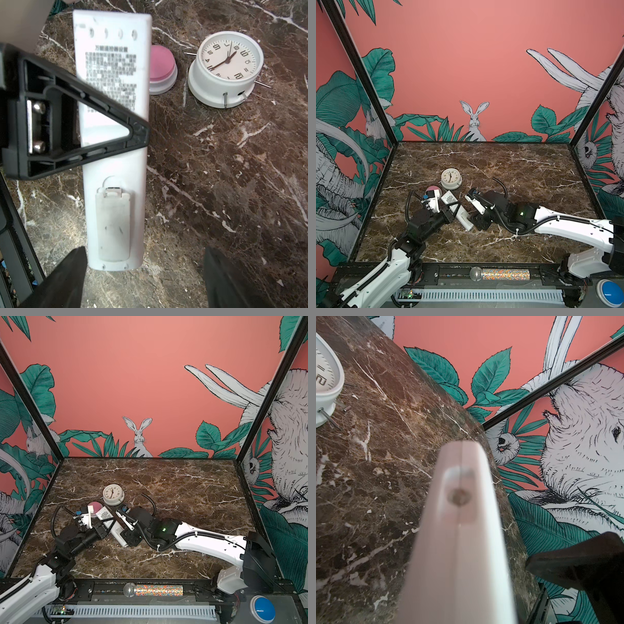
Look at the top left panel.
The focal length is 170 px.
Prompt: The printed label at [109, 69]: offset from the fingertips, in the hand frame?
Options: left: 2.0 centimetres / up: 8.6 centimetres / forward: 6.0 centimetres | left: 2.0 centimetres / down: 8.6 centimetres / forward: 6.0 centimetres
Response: left: 2.0 centimetres / up: 8.6 centimetres / forward: 6.0 centimetres

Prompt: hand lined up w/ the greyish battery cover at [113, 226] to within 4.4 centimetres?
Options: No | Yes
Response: Yes

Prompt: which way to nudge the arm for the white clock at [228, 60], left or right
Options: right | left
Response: right

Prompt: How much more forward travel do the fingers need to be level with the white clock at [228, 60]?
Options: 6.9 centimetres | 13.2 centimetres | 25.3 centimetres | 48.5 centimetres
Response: 25.3 centimetres

